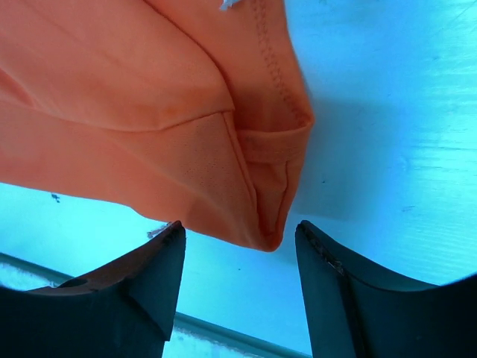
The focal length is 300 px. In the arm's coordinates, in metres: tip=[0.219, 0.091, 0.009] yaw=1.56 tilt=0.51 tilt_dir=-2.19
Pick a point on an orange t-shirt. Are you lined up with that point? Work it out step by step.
Orange t-shirt: at (166, 108)
Where the gripper would land: (240, 225)
Offset right in the picture: about -0.041 m
Offset up in the picture: about 0.054 m
Picture right, in the arm's axes = (cos(yaw), sin(yaw)) = (cos(1.56), sin(1.56)) = (0.011, 1.000)
Picture up, in the arm's axes = (-sin(yaw), cos(yaw)) = (-1.000, 0.011)
Move = offset right * picture right + offset up * picture up = -0.041 * (0.011, 1.000) + 0.054 * (-1.000, 0.011) = (-0.054, -0.040) m
New position = tip + move = (0.219, 0.091) + (-0.054, -0.040) = (0.165, 0.051) m
Distance to move = sqrt((-0.054)^2 + (-0.040)^2) = 0.067 m
Lined up (within 0.02 m)? 0.067 >= 0.02, so no
